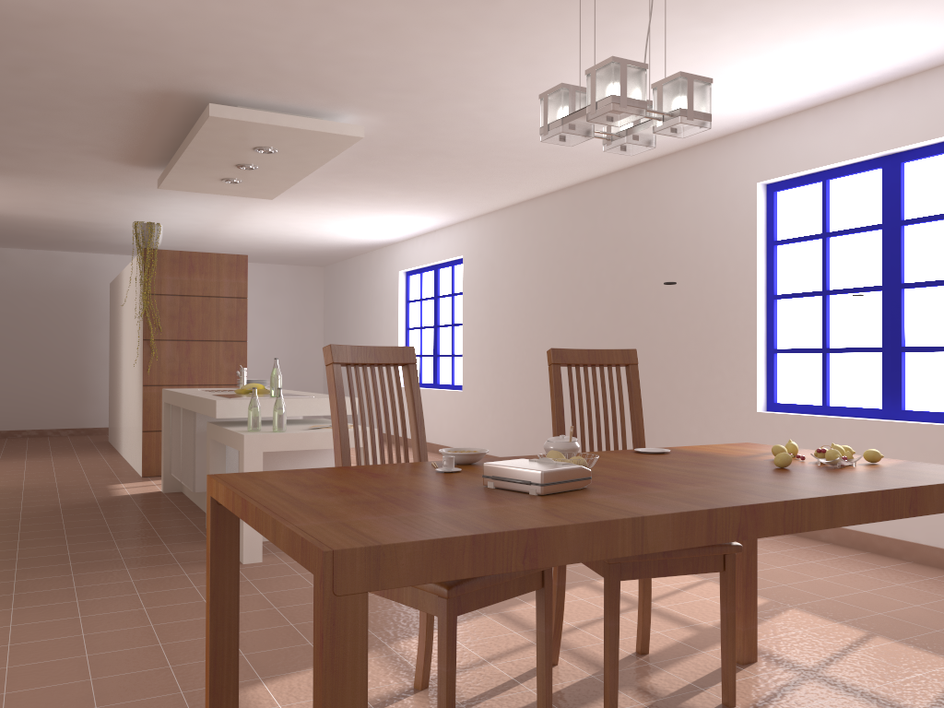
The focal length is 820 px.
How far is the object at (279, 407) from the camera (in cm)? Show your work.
Endpoints: (279, 387), (279, 431)
Actual size ≈ 23.1 cm
Apparent size = 431 − 387 = 44 px
Distance from the camera = focal length × actual size ÷ apparent size = 820 × 23.1 ÷ 44 = 430.5 cm
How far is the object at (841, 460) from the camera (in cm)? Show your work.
Endpoints: (816, 460), (863, 458)
Actual size ≈ 12.3 cm
Apparent size = √((863 − 816)² + (460 − 458)²) = 47 px
Distance from the camera = focal length × actual size ÷ apparent size = 820 × 12.3 ÷ 47 = 214.6 cm
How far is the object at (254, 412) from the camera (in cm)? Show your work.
Endpoints: (254, 386), (254, 431)
Actual size ≈ 23.6 cm
Apparent size = 431 − 386 = 45 px
Distance from the camera = focal length × actual size ÷ apparent size = 820 × 23.6 ÷ 45 = 430.0 cm
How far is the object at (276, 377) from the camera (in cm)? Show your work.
Endpoints: (276, 358), (276, 397)
Actual size ≈ 23.2 cm
Apparent size = 397 − 358 = 39 px
Distance from the camera = focal length × actual size ÷ apparent size = 820 × 23.2 ÷ 39 = 487.8 cm
